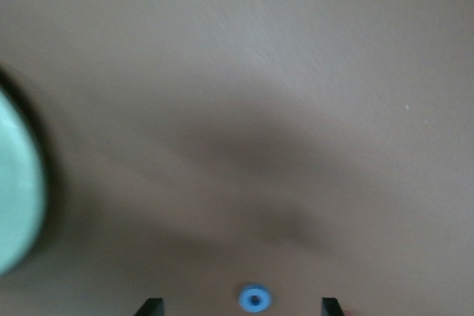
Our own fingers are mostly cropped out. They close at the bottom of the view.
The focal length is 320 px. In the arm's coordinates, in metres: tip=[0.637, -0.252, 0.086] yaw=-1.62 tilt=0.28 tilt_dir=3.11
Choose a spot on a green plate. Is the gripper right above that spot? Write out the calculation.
Green plate: at (22, 171)
Going straight down, the gripper lands at: (248, 219)
Gap right in the image ≈ -0.165 m
Gap up in the image ≈ 0.050 m
Image right, in the arm's axes = (cos(yaw), sin(yaw)) = (cos(-1.62), sin(-1.62)) = (-0.049, -0.999)
Image up, in the arm's axes = (-sin(yaw), cos(yaw)) = (0.999, -0.049)
Move = gap right * image right + gap up * image up = -0.165 * (-0.049, -0.999) + 0.050 * (0.999, -0.049) = (0.058, 0.162) m
New position = tip + move = (0.637, -0.252) + (0.058, 0.162) = (0.695, -0.090) m
Distance to move = sqrt(0.058^2 + 0.162^2) = 0.172 m
Lined up (within 0.02 m)? 0.172 >= 0.02, so no
